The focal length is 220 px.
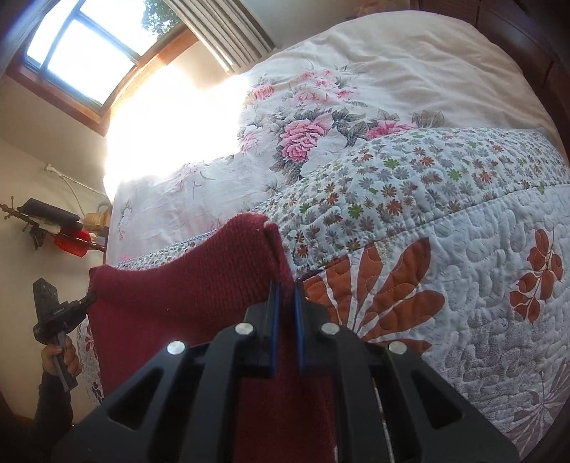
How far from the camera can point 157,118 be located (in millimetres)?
1409

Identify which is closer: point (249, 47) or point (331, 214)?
point (331, 214)

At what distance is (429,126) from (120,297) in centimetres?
53.1

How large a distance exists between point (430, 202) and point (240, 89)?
835 millimetres

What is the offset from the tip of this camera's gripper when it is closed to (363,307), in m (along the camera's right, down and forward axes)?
(0.061, 0.024, 0.034)

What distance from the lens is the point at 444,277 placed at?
0.14 m

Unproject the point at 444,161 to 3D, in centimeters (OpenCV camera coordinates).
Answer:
(14.4, -6.5, 15.2)

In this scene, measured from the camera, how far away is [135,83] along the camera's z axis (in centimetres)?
108.8

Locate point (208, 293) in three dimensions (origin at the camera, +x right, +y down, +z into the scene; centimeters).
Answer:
(-4.7, 3.6, 12.1)

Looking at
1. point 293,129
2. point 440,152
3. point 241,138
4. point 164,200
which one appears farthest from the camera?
point 164,200

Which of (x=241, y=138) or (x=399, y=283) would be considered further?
(x=241, y=138)

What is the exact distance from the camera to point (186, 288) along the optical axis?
0.13 meters

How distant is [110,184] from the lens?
1.80 m

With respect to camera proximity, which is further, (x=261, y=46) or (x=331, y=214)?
(x=261, y=46)

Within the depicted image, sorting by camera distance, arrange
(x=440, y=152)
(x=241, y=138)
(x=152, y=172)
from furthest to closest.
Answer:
(x=152, y=172) > (x=241, y=138) > (x=440, y=152)

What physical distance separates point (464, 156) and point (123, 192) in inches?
57.41

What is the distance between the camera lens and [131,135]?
147.4cm

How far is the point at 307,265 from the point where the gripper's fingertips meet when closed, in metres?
0.09

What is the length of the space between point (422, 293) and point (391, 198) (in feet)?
0.28

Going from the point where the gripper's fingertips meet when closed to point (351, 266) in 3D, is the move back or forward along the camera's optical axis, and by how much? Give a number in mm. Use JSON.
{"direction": "forward", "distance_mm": 49}

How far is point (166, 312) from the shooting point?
13.8cm

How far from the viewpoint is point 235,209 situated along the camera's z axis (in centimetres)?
51.9

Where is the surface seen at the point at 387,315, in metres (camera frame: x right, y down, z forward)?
(0.085, 0.069, 0.159)

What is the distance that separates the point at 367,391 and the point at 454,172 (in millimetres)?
186

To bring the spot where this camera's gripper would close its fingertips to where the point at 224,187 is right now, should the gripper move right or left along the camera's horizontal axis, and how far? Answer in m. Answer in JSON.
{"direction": "left", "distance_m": 0.171}

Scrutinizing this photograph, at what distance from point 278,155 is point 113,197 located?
2.40 meters

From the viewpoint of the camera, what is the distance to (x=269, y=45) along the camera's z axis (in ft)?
3.31
